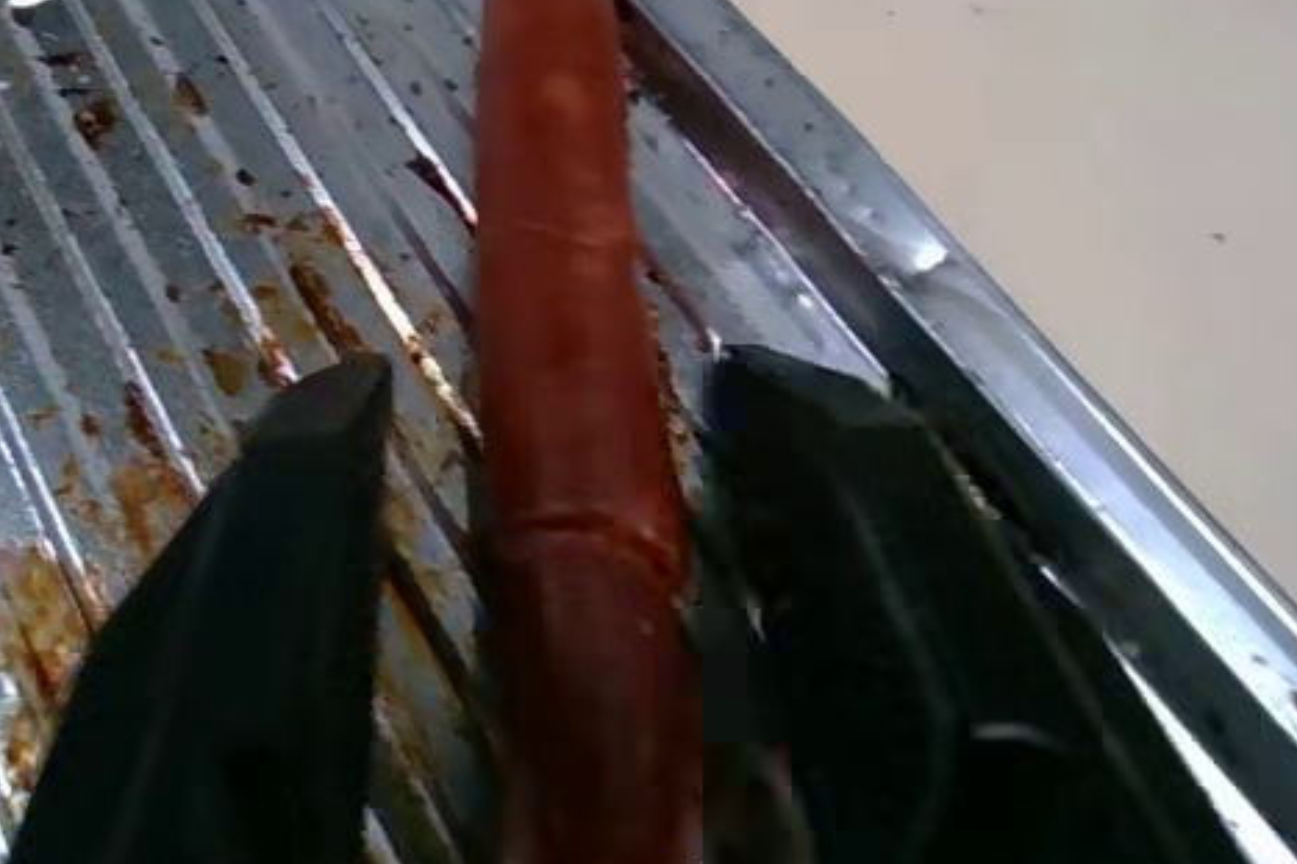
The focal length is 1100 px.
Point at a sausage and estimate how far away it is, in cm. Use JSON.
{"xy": [584, 554], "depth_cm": 8.9}
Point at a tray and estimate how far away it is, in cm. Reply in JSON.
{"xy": [54, 123], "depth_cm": 12.9}
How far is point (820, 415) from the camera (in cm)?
8.0
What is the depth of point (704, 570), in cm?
10.0
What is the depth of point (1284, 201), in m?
0.127
